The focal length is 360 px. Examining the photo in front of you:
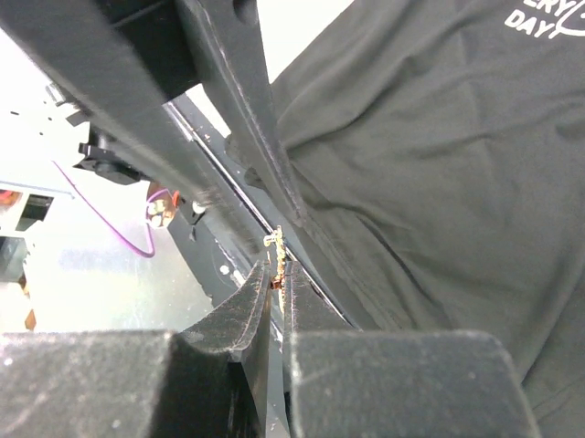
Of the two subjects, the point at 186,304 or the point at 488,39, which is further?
the point at 186,304

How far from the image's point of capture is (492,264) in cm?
27.1

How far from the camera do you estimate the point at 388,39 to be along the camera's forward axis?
344mm

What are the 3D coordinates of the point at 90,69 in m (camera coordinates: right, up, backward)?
(-0.052, 0.038, -0.090)

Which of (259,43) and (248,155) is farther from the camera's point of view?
(248,155)

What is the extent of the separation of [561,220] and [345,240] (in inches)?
6.73

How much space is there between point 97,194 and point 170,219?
250mm

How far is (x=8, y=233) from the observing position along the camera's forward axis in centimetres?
213.3

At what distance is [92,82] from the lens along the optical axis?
9.1 cm

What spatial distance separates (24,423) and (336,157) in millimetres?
347

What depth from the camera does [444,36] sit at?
311 mm

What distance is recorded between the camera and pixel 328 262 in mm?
360

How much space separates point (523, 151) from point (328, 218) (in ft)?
0.576

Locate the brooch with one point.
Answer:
(275, 241)

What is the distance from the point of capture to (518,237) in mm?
262

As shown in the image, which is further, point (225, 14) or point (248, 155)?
point (248, 155)

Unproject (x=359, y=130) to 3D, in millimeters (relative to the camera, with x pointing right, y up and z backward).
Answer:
(63, 89, -352)

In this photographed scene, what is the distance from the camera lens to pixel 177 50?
4.26 inches
